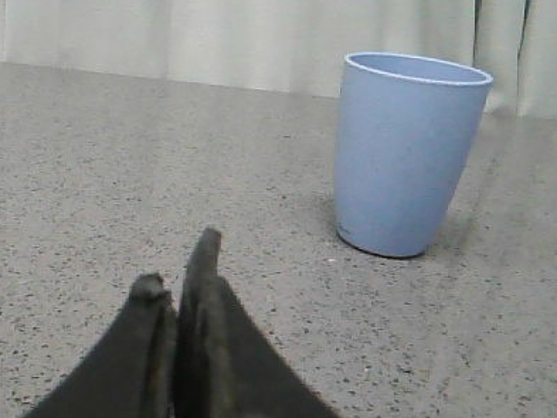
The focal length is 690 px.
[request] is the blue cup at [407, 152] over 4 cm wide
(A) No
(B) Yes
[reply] B
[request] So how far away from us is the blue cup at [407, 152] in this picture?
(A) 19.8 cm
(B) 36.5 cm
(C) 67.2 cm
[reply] B
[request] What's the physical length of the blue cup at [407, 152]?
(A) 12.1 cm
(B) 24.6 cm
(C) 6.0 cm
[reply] A
